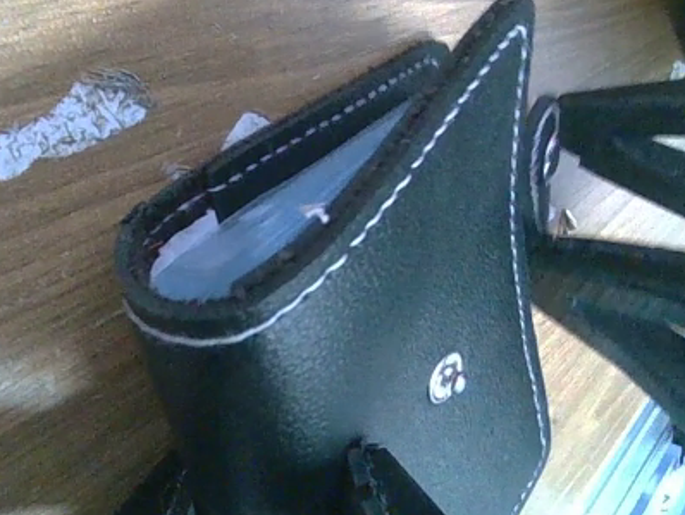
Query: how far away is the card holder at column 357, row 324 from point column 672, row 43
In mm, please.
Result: approx. 195 millimetres
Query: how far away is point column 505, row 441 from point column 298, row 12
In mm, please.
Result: approx. 92 millimetres
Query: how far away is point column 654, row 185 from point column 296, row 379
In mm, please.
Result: approx. 125 millimetres
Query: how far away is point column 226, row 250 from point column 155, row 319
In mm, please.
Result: approx. 15 millimetres
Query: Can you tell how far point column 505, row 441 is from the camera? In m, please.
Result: approx. 0.139 metres
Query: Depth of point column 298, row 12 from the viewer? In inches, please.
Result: approx. 3.7 inches
